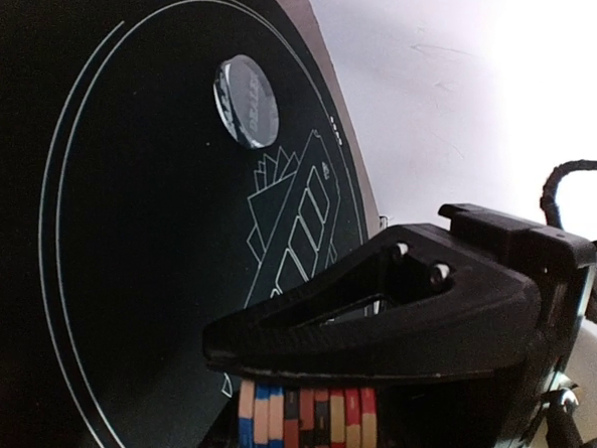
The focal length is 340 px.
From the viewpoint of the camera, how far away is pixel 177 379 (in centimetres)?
12.0

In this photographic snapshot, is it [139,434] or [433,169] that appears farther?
[433,169]

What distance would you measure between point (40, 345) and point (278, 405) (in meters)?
0.069

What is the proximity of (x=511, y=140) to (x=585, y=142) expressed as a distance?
0.169 m

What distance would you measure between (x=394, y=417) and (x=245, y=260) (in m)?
0.127

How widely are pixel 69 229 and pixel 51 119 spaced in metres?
0.036

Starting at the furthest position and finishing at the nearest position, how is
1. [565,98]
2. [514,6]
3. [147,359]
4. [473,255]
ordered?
[565,98] > [514,6] > [147,359] > [473,255]

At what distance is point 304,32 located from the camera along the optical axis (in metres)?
0.366

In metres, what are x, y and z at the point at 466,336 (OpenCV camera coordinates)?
(0.036, 0.024, 0.064)

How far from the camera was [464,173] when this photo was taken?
22.91 inches

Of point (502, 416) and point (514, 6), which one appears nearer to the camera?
point (502, 416)

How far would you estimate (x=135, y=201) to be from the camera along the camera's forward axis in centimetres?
11.7

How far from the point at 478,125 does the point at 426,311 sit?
57.0 centimetres

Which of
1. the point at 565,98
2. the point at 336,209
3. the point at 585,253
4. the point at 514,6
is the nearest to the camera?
the point at 585,253

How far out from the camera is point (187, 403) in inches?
4.79

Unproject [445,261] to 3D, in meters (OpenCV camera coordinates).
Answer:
(0.041, 0.010, 0.089)

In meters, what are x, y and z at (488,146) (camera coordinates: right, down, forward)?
(0.346, -0.143, 0.541)

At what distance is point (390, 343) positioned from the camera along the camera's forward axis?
0.066 metres

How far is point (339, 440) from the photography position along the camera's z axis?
6.4 cm

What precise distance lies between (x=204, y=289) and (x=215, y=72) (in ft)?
0.396

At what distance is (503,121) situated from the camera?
19.90 inches

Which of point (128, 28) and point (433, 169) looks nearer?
point (128, 28)

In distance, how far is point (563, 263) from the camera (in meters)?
0.067
